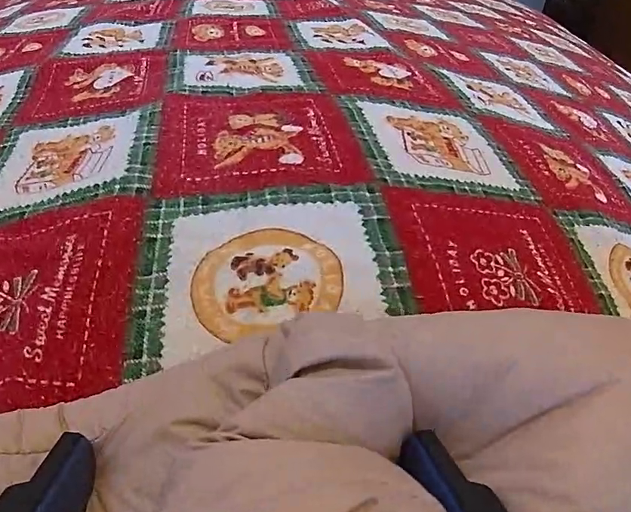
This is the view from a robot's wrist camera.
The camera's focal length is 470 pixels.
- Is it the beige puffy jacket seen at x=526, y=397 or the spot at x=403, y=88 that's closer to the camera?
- The beige puffy jacket seen at x=526, y=397.
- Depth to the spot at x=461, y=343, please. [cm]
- 11.3 cm.
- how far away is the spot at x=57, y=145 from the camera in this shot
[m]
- 0.208 m.
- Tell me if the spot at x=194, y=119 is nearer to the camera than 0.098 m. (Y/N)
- N.
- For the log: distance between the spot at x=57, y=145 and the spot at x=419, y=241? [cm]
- 18.0 cm.
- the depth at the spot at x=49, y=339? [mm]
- 128 mm.
